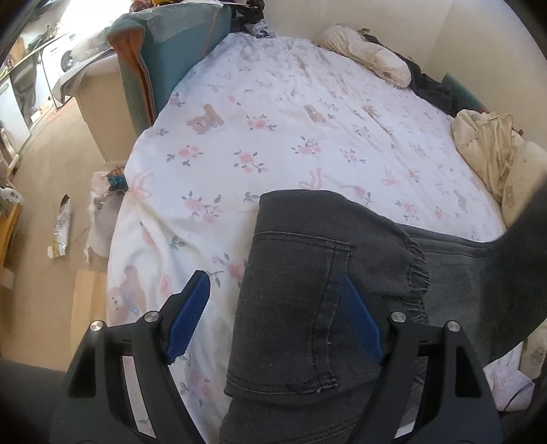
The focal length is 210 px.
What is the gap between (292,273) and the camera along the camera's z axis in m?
0.171

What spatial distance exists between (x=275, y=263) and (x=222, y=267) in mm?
66

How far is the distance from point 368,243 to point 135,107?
0.408 meters

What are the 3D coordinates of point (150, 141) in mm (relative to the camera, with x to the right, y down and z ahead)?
(-192, -120, 272)

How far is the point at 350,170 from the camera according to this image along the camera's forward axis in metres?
0.333

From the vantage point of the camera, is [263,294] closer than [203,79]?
Yes

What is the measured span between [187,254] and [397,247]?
0.220 meters

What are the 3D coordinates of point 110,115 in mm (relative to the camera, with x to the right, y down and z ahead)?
(-523, -329, 461)

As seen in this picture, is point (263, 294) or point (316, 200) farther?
point (316, 200)

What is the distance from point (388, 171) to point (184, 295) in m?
0.394

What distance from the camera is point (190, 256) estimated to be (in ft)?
0.685

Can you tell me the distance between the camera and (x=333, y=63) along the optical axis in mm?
708

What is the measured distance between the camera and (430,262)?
246mm

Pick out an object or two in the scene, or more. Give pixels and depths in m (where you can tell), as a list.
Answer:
- floor (51, 170)
- bed (273, 136): 0.338 m
- pants (307, 290): 0.165 m
- packet (61, 225)

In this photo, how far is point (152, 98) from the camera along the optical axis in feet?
0.862

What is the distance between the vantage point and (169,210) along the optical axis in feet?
0.729

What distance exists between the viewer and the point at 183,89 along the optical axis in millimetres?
326

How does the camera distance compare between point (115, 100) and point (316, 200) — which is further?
point (115, 100)
